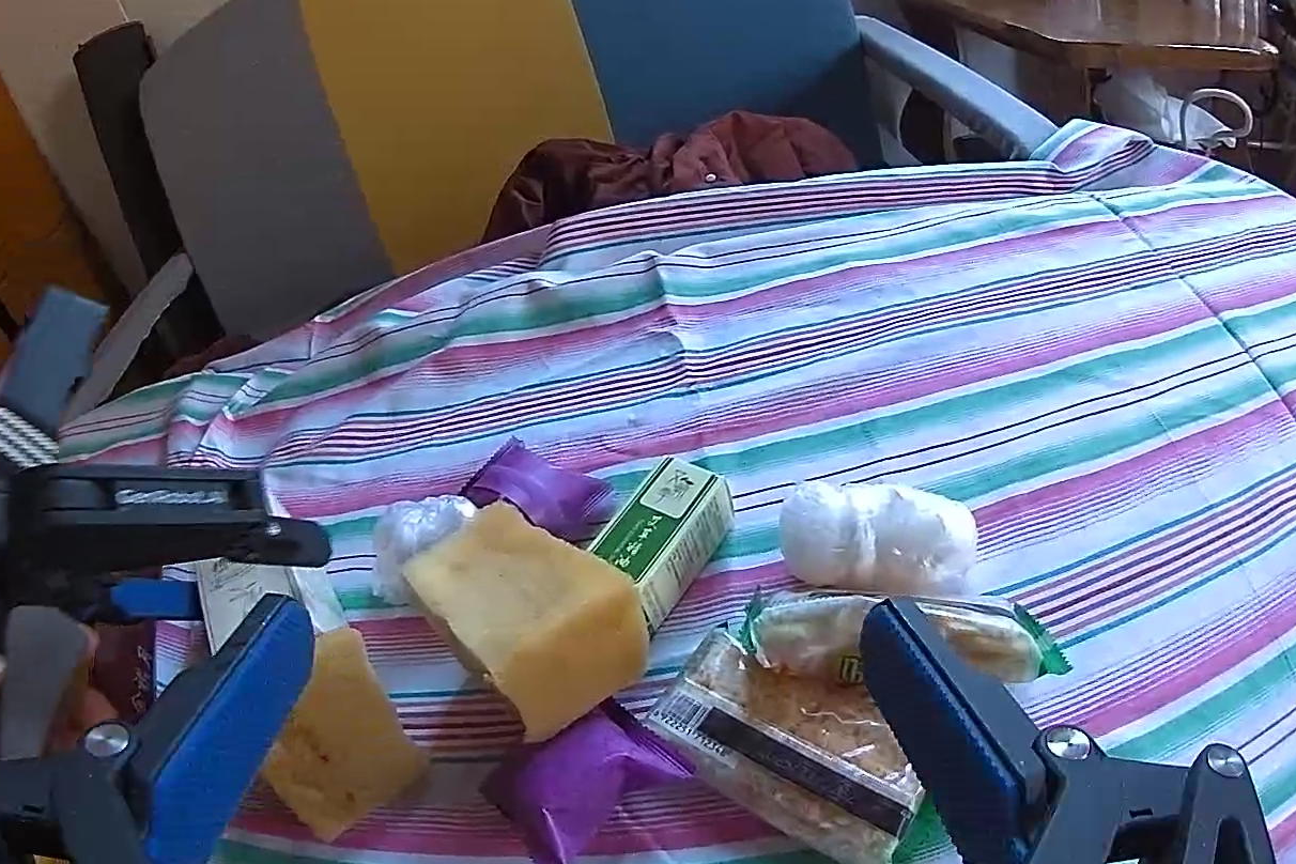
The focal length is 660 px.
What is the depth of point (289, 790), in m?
0.190
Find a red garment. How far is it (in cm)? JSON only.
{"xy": [676, 159], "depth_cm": 53.2}
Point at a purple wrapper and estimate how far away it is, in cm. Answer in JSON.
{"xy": [577, 780], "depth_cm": 17.6}
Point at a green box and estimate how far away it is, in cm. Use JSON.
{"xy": [664, 525], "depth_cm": 24.6}
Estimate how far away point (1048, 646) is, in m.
0.154
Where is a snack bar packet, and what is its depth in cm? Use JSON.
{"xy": [791, 747], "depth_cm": 17.9}
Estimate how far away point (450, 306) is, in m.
0.423
